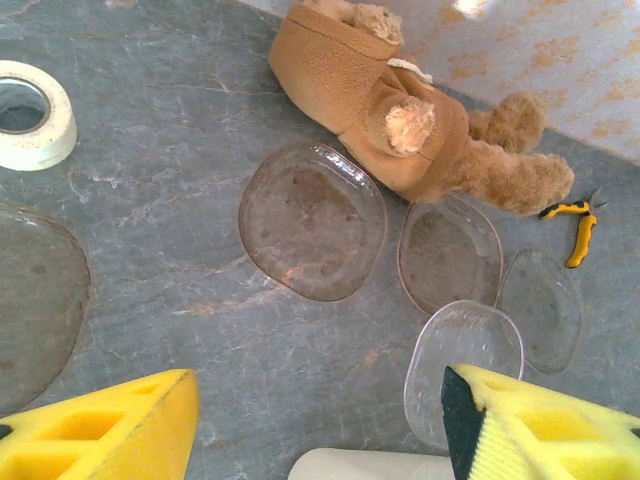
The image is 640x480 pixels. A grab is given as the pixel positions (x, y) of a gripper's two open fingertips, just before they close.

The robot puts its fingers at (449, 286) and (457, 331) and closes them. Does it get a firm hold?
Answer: Yes

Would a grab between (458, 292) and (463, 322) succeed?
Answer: Yes

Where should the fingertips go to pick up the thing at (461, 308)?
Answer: [[447, 292], [453, 326]]

